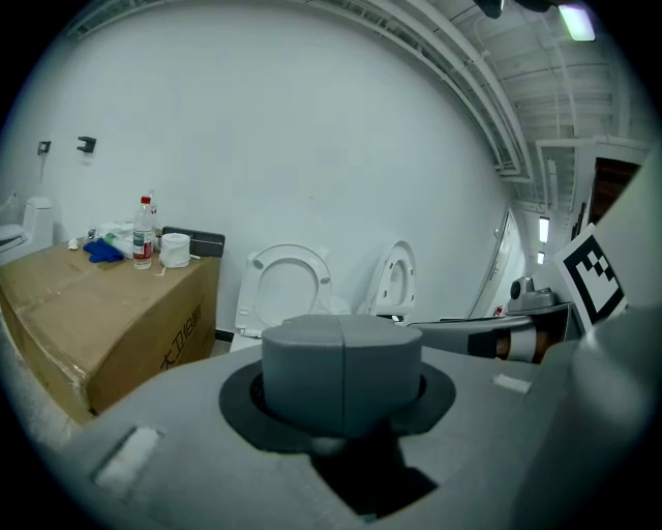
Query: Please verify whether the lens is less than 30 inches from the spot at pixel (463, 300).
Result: Nope.
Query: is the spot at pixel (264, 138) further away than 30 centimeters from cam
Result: Yep.
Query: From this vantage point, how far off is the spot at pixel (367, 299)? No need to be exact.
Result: 92 centimeters.
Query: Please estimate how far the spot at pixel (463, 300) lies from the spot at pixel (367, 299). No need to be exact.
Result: 182 centimeters.
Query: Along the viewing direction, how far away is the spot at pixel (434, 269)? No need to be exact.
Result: 131 centimeters.
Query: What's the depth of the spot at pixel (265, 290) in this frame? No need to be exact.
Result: 57 centimeters.
